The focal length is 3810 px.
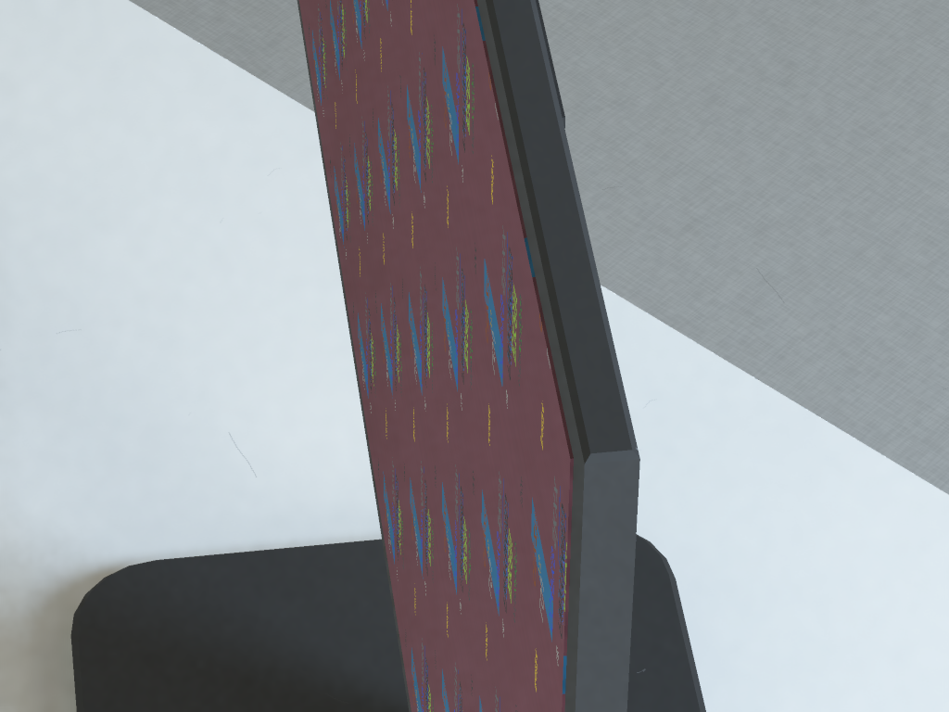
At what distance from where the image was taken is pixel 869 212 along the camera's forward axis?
2521 mm

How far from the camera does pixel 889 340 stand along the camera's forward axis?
2434 millimetres

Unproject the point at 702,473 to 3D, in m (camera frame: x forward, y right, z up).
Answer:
(1.113, 0.067, -0.034)

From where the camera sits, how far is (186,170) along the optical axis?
120.7 cm

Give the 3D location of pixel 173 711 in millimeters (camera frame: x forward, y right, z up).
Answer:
(1033, -82, -96)

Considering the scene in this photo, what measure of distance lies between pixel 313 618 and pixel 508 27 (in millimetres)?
469

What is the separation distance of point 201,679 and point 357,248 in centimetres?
15.5

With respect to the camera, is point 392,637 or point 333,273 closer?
point 392,637

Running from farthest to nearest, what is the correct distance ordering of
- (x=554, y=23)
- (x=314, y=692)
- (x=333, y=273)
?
(x=554, y=23) > (x=333, y=273) > (x=314, y=692)

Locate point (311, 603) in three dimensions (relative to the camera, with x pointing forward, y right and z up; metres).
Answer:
(1.062, -0.045, -0.069)

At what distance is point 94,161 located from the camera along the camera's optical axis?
1.210 m

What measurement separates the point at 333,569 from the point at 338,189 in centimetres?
12.7

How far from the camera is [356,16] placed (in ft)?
2.902

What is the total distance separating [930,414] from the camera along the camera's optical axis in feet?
7.827

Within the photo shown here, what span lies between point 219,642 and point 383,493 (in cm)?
13.5

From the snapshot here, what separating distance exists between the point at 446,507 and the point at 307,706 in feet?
0.929

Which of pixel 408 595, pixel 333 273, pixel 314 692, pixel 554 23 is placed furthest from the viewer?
pixel 554 23

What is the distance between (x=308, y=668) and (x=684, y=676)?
103mm

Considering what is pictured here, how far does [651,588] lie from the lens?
106.7cm

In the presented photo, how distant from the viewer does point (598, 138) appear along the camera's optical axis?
257.3cm

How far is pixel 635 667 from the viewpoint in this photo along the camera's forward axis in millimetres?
1046

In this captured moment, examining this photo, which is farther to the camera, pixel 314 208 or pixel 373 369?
pixel 314 208
